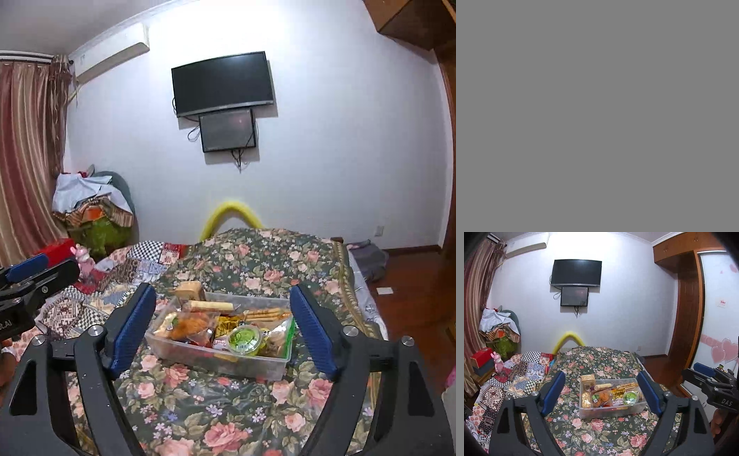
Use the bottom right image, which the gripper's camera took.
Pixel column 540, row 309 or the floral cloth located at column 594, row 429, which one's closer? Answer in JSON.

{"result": "floral cloth located at column 594, row 429"}

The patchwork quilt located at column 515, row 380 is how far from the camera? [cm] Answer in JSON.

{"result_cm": 59.8}

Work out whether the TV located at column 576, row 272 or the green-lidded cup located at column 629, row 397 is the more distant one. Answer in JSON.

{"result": "TV"}

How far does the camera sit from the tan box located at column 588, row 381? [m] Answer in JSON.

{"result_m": 0.387}

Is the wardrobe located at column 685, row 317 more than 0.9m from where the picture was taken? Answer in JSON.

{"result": true}

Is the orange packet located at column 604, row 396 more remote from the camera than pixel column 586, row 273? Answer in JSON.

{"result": false}

